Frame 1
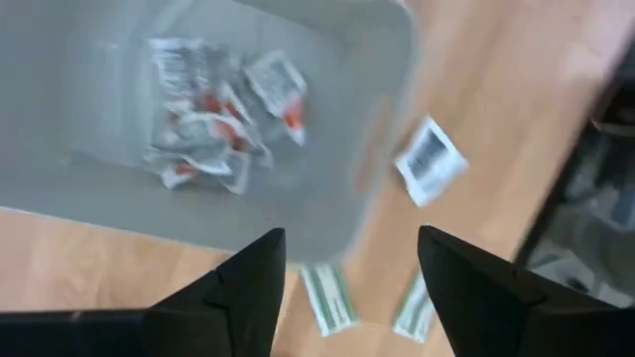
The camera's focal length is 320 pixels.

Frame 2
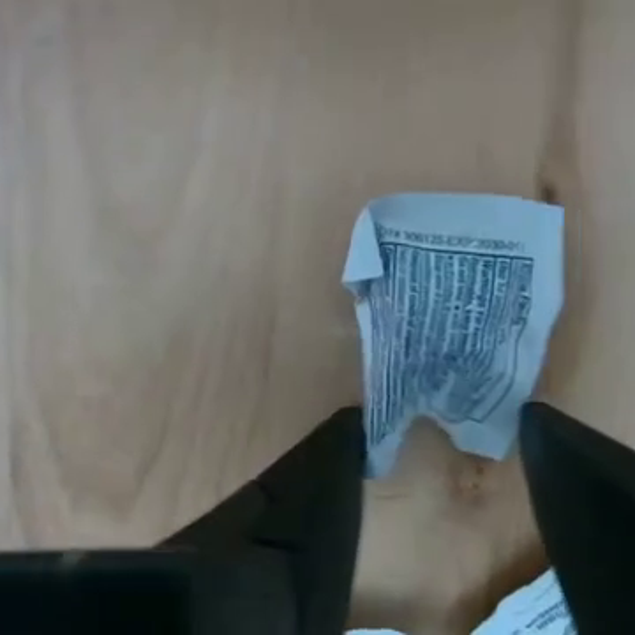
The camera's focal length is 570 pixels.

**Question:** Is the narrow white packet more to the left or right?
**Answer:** right

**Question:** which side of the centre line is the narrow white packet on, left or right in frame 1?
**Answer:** right

